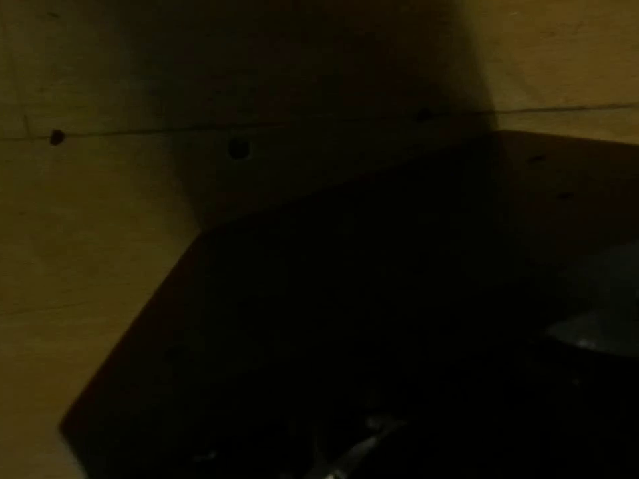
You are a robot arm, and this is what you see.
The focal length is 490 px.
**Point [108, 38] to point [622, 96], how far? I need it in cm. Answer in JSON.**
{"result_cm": 20.6}

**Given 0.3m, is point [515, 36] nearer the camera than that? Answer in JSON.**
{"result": true}

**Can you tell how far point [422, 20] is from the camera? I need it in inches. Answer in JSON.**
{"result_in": 7.4}

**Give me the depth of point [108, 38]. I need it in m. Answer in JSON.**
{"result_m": 0.185}

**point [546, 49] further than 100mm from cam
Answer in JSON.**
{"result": true}

